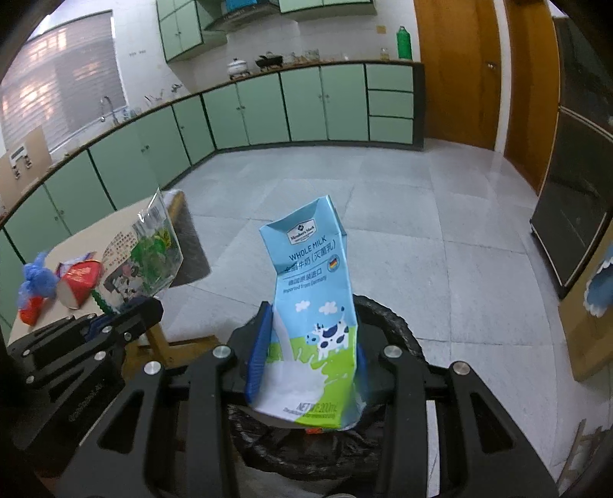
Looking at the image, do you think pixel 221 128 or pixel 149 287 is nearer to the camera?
pixel 149 287

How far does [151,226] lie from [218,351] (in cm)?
9.5

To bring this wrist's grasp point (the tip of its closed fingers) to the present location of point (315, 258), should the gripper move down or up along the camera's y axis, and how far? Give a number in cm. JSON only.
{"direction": "up", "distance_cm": 3.2}

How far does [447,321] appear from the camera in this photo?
2.040ft

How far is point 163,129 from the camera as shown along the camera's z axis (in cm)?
155.6

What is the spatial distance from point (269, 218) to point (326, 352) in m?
1.123

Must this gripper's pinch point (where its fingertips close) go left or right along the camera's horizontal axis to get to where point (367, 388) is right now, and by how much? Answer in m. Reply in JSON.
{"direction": "right", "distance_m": 0.017}

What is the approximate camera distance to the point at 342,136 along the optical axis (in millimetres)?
1788

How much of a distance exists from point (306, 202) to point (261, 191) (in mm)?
355

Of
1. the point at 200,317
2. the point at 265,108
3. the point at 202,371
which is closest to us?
the point at 202,371

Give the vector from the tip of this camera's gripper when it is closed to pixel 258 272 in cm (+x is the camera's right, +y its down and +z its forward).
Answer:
(-19.6, 5.2, 78.3)

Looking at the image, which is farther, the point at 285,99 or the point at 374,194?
the point at 285,99

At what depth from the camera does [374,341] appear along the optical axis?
8.2cm

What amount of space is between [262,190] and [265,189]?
0.073ft

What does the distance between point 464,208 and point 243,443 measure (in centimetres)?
130.7

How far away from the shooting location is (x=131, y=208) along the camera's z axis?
1.304 ft

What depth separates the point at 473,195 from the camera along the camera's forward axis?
3.644ft

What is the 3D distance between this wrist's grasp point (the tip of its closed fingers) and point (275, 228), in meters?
0.053

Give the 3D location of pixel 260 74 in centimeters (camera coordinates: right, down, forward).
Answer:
(-41.3, -152.1, 158.6)

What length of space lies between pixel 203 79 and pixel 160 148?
1.363 metres

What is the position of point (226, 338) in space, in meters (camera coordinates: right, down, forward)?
(-0.270, 0.292, 0.708)

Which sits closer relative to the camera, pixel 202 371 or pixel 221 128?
pixel 202 371

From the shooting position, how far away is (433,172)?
4.411 ft

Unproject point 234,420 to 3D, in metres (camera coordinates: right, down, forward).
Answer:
(-0.109, 0.253, 0.268)

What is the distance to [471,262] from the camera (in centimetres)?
77.2

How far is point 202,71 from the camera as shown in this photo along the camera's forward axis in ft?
6.686

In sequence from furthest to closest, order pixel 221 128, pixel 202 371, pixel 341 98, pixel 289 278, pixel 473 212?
pixel 221 128
pixel 341 98
pixel 473 212
pixel 289 278
pixel 202 371
